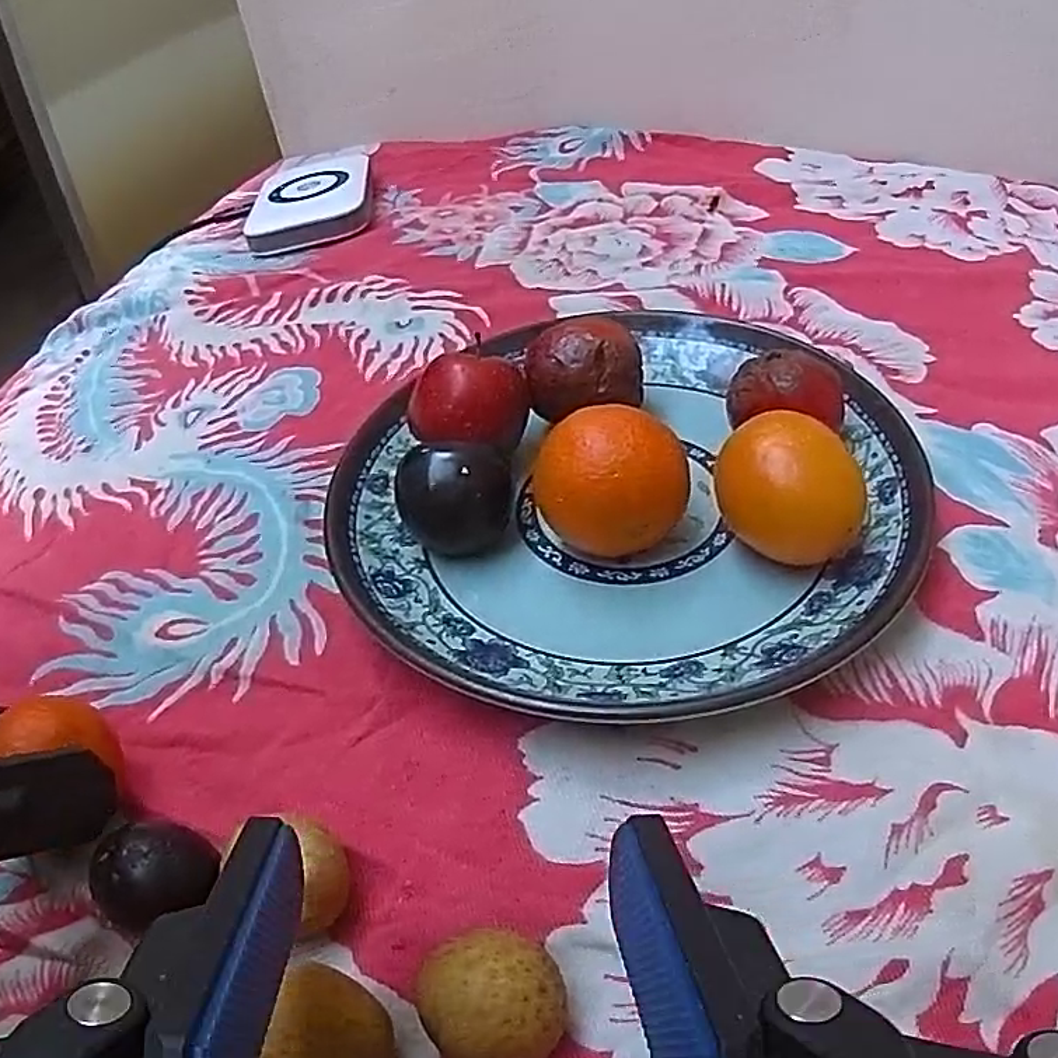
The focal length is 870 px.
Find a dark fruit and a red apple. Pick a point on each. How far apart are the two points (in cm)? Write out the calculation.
Dark fruit: pixel (454, 493), depth ~ 19.6 cm
Red apple: pixel (470, 398), depth ~ 20.8 cm
Offset across the image ~ 2.6 cm
Depth offset = 20.8 - 19.6 = 1.2 cm
Straight-line distance = sqrt(offset across the image**2 + depth offset**2) = sqrt(2.6**2 + 1.2**2) = 2.9 cm
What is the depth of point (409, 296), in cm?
31.3
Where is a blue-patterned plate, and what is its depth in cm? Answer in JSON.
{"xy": [695, 627], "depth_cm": 18.0}
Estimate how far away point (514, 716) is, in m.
0.177
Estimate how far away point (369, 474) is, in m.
0.224
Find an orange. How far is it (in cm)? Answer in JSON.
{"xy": [789, 481], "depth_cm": 16.9}
